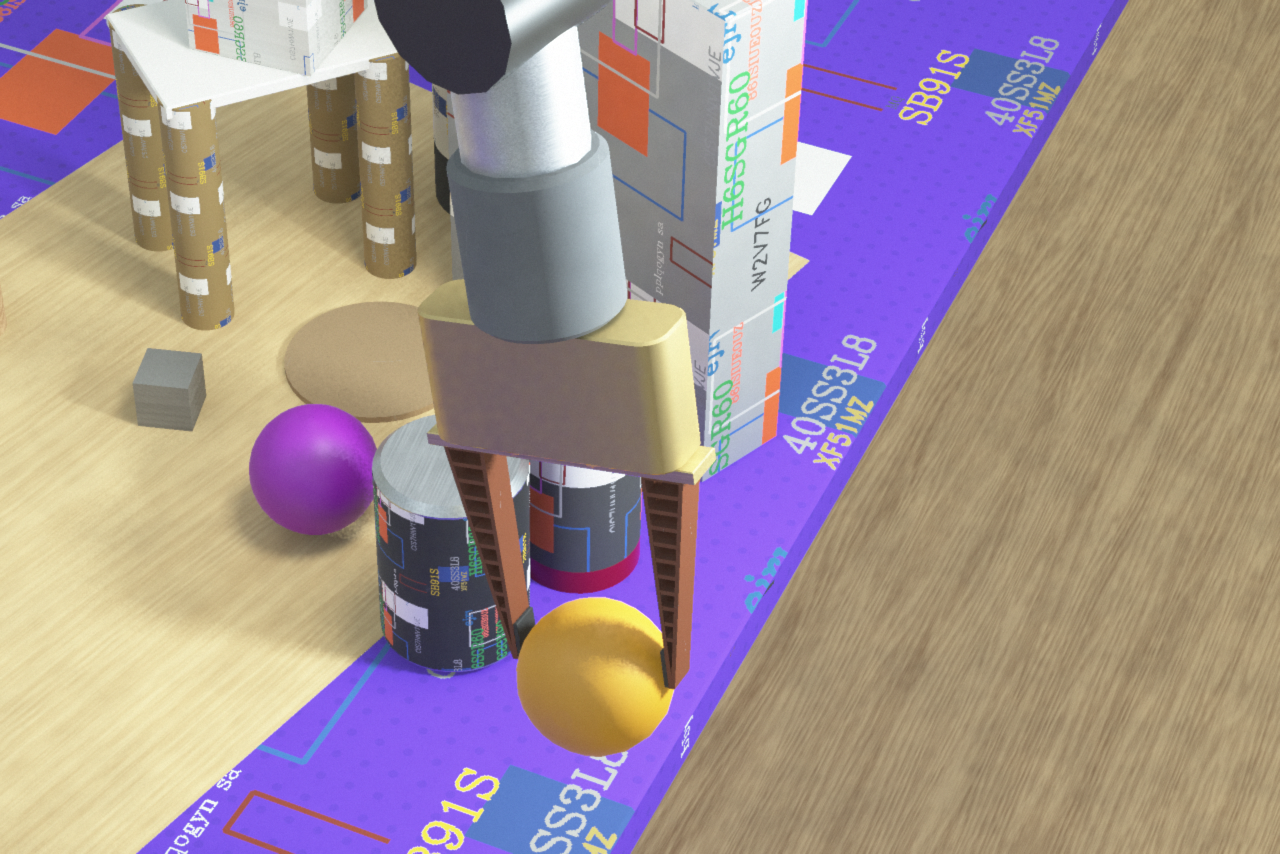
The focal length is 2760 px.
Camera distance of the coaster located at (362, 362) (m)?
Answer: 1.52 meters
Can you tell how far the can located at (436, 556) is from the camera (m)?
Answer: 1.29 meters
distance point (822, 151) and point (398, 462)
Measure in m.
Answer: 0.49 meters
